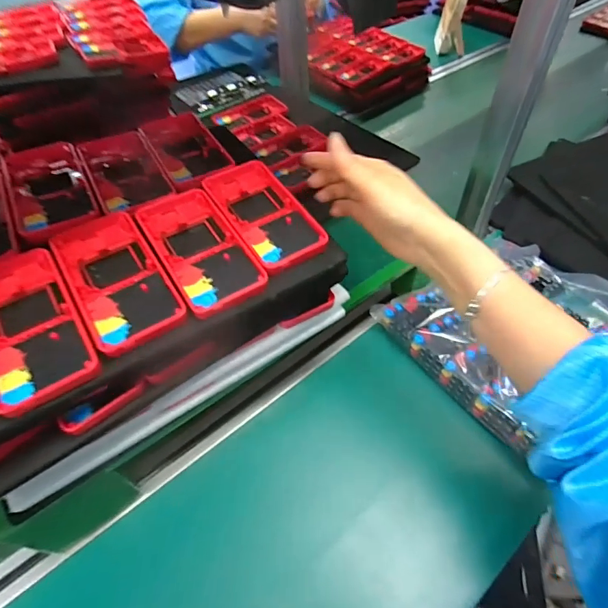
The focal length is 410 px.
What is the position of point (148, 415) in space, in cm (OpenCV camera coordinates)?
(-13.2, 9.6, 36.6)

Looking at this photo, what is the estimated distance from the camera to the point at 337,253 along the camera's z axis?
35.1 cm

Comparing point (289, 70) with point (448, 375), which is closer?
point (448, 375)

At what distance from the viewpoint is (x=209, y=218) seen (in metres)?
0.374

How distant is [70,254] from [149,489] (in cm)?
28.5

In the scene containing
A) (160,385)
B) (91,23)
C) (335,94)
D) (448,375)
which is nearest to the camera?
(160,385)

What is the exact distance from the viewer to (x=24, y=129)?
0.686 metres

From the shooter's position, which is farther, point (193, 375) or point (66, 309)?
point (193, 375)

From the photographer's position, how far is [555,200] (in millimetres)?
701

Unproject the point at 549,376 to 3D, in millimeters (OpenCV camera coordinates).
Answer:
(188, 55, 304)

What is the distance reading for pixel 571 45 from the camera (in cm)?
136.0

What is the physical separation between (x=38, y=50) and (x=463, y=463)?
892mm

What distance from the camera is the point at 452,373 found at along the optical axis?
503 millimetres

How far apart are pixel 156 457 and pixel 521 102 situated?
0.598 metres

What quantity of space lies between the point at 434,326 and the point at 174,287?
1.195ft

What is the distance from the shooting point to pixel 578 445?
0.956 ft

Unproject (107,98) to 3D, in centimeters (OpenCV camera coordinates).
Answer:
(-31.6, -33.4, 69.6)

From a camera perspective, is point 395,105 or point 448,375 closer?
point 448,375

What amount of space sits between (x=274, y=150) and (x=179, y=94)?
522 mm

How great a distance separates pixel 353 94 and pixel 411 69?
7.30 inches

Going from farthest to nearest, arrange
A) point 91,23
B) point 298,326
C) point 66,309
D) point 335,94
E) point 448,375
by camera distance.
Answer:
point 335,94, point 91,23, point 448,375, point 298,326, point 66,309

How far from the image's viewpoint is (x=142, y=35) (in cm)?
69.3

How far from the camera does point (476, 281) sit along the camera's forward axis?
0.332 meters
